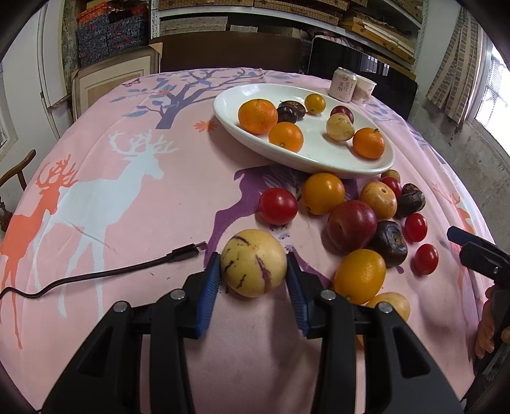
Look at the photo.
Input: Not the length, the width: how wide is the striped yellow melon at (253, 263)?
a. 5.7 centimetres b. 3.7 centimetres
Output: b
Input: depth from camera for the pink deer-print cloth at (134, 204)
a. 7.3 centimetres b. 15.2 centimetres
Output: b
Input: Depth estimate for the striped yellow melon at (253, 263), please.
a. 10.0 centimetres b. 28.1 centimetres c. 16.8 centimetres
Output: a
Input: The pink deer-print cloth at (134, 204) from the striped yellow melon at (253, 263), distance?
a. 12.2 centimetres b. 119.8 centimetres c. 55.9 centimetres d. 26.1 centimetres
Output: a
